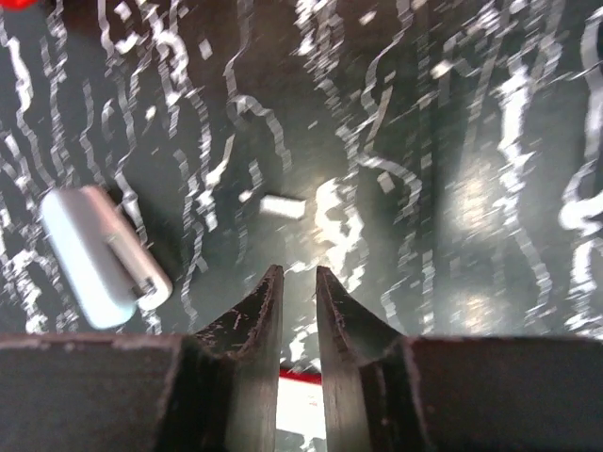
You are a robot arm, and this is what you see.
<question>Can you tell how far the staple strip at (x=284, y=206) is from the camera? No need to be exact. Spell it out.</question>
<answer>two hundred thirty-six millimetres</answer>
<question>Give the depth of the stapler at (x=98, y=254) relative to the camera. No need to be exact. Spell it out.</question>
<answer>two hundred forty-three millimetres</answer>
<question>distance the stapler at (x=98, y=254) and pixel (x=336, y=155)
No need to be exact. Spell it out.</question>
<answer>one hundred sixty-nine millimetres</answer>
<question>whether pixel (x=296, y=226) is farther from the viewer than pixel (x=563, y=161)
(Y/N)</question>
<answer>Y</answer>
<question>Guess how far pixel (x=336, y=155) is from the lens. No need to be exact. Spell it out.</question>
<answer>two hundred eighteen millimetres</answer>
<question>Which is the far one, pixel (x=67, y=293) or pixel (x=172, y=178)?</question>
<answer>pixel (x=67, y=293)</answer>
